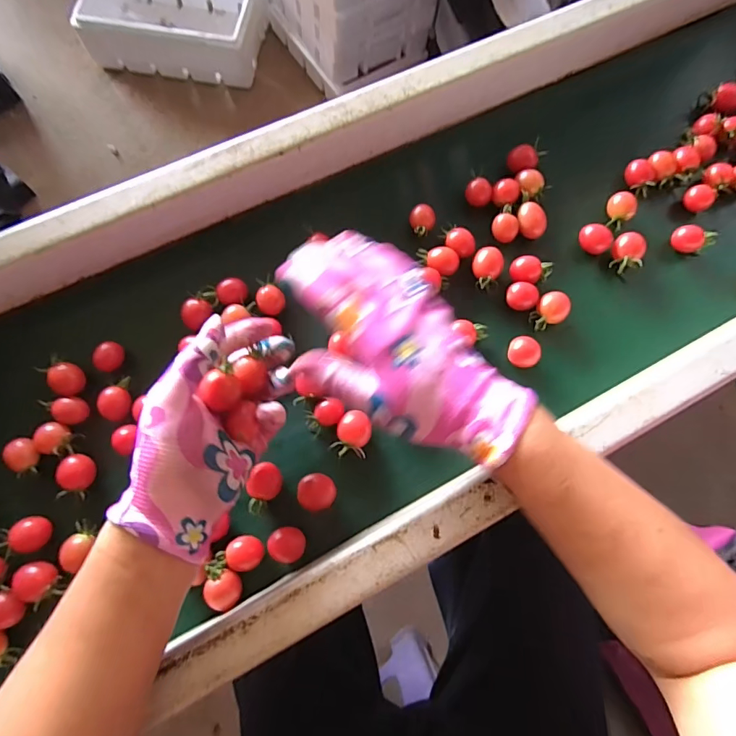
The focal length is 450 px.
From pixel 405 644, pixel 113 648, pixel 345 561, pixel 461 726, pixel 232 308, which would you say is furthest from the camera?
pixel 405 644

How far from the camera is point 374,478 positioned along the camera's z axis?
373mm

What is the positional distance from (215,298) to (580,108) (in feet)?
2.294

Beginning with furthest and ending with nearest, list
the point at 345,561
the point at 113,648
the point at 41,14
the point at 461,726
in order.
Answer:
the point at 41,14, the point at 461,726, the point at 345,561, the point at 113,648

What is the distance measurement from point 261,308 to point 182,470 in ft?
0.552

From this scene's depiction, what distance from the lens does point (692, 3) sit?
486 mm

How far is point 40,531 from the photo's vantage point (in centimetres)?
33.9

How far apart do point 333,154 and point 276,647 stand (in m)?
0.395

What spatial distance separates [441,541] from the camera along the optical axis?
1.010 feet

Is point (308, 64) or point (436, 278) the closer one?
point (436, 278)

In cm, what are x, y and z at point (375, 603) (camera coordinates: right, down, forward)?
(1.3, 43.9, 84.3)

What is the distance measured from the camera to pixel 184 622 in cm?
33.8

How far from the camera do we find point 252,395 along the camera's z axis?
31.4cm

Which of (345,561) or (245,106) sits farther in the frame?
(245,106)

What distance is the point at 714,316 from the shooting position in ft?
1.398

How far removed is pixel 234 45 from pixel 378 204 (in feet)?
2.378

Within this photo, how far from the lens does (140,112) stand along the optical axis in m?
1.097

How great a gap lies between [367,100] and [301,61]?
37.04 inches

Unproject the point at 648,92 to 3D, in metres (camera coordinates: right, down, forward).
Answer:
(0.432, -0.425, 0.688)

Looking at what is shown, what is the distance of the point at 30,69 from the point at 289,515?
1386 millimetres

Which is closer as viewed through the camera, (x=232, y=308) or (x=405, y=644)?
(x=232, y=308)

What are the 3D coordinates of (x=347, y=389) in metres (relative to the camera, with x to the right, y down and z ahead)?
(-0.013, 0.013, 0.279)

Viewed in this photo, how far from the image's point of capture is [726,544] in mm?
672
